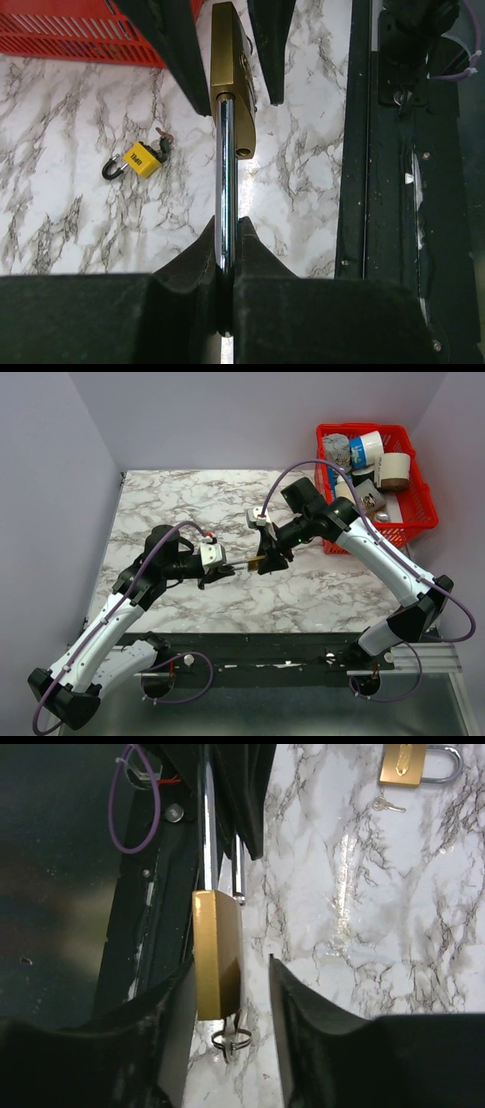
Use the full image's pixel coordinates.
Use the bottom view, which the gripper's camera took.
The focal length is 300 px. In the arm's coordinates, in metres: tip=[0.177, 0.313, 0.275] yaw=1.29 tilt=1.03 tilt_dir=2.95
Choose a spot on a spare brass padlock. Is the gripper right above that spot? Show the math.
Spare brass padlock: at (403, 764)
Spot straight below the gripper: (232, 966)
Error right in the image ~ 0.186 m
Error up in the image ~ 0.266 m
Image right, in the arm's axes = (cos(yaw), sin(yaw)) = (cos(1.29), sin(1.29)) = (0.277, 0.961)
Image up, in the arm's axes = (-sin(yaw), cos(yaw)) = (-0.961, 0.277)
Move = error right * image right + error up * image up = 0.186 * (0.277, 0.961) + 0.266 * (-0.961, 0.277) = (-0.204, 0.252) m
New position = tip + move = (0.177, 0.313) + (-0.204, 0.252) = (-0.027, 0.565) m
Distance to move = sqrt((-0.204)**2 + 0.252**2) = 0.324 m
Lined up (within 0.02 m)? 0.324 >= 0.02, so no
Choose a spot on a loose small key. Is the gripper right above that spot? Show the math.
Loose small key: at (385, 805)
Spot straight below the gripper: (232, 966)
Error right in the image ~ 0.164 m
Error up in the image ~ 0.219 m
Image right, in the arm's axes = (cos(yaw), sin(yaw)) = (cos(1.29), sin(1.29)) = (0.277, 0.961)
Image up, in the arm's axes = (-sin(yaw), cos(yaw)) = (-0.961, 0.277)
Move = error right * image right + error up * image up = 0.164 * (0.277, 0.961) + 0.219 * (-0.961, 0.277) = (-0.165, 0.218) m
New position = tip + move = (0.177, 0.313) + (-0.165, 0.218) = (0.012, 0.531) m
Distance to move = sqrt((-0.165)**2 + 0.218**2) = 0.273 m
Lined up (within 0.02 m)? 0.273 >= 0.02, so no
